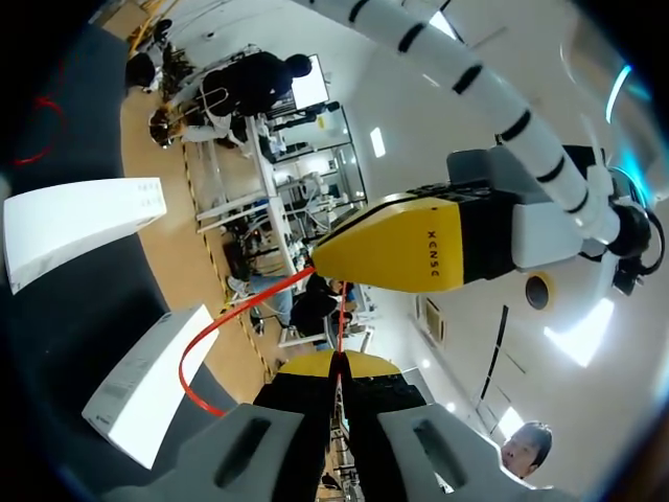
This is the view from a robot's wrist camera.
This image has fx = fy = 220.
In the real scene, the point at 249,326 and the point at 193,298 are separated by 3.1 feet, point to point.
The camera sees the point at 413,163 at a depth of 10.3 feet.
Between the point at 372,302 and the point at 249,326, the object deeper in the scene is the point at 372,302.
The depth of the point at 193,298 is 4.5 feet.
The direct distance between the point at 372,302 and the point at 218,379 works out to 13.3 feet.
